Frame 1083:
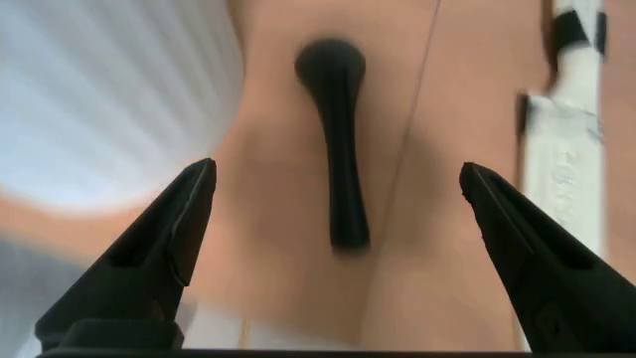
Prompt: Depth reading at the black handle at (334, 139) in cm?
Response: The camera is 21.9 cm from the black handle at (334, 139).

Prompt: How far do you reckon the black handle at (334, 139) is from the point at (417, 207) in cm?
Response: Roughly 7.2 cm in a straight line.

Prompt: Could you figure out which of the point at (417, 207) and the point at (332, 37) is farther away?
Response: It would be the point at (332, 37).

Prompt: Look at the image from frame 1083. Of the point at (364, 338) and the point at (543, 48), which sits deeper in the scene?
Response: Farther: the point at (543, 48)

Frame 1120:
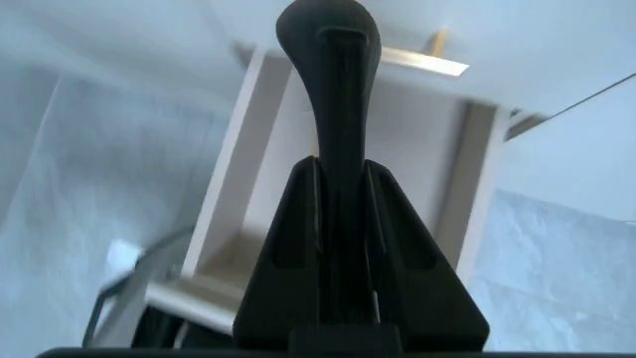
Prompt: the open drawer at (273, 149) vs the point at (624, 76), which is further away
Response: That would be the open drawer at (273, 149).

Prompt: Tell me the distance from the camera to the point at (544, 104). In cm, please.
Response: The depth is 33.2 cm.

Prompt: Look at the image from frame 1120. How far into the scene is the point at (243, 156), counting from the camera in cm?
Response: Estimated at 48.1 cm.

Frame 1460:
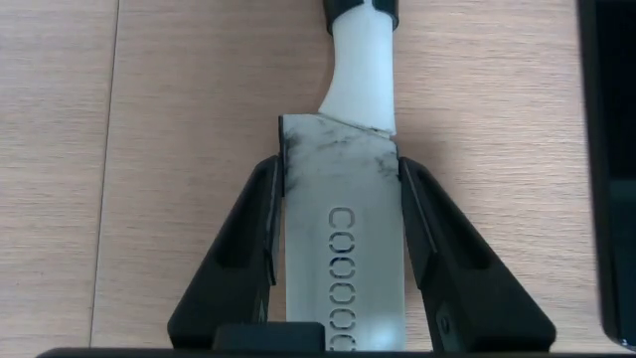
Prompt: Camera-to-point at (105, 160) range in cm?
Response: Somewhere near 14.3 cm.

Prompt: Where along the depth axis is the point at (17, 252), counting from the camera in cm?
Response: I'd say 13.7 cm.

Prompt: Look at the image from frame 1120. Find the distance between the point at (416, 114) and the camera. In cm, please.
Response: Close to 55.9 cm.

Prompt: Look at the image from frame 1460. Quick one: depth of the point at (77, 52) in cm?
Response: Roughly 15.1 cm from the viewpoint.

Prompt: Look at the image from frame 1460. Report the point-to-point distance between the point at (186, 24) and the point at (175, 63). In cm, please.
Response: approx 2.0 cm

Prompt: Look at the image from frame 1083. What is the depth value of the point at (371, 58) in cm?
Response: I'd estimate 26.7 cm.

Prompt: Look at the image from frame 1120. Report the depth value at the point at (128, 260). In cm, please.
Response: It's roughly 106.3 cm from the lens.

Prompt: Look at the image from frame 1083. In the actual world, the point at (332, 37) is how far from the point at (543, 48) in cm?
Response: approx 18.2 cm

